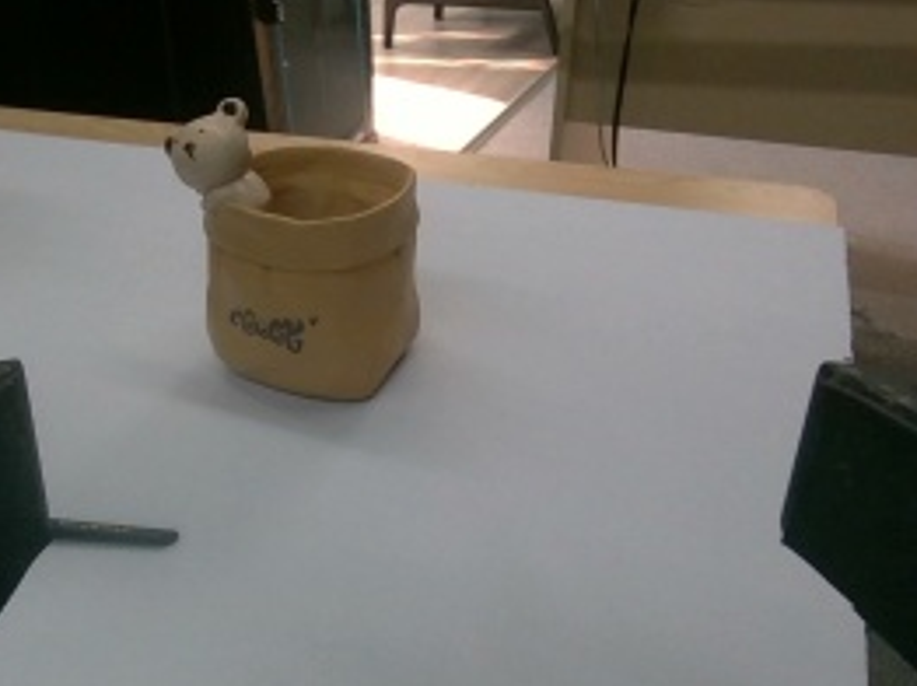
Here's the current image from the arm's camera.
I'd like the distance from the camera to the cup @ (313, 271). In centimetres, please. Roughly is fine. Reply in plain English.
The z-distance from the camera to the cup @ (313, 271) is 26 cm.

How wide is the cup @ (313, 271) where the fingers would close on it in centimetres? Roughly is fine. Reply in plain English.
Width-wise, the cup @ (313, 271) comes in at 8 cm.

